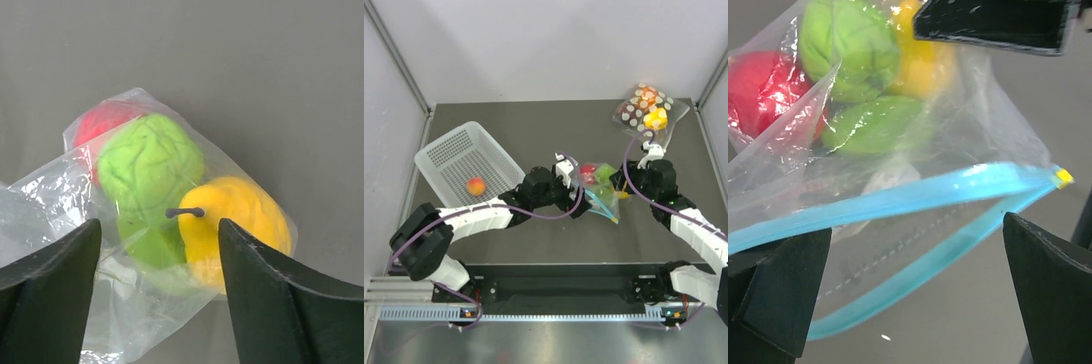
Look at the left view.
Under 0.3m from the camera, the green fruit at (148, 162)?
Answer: Yes.
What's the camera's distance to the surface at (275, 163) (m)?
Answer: Around 0.254m.
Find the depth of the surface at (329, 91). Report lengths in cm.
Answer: Around 25.0cm.
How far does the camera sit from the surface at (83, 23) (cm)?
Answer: Around 35.8cm.
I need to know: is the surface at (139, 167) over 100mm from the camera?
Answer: Yes.
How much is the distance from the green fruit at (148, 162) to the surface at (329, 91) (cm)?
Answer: Around 17.2cm.
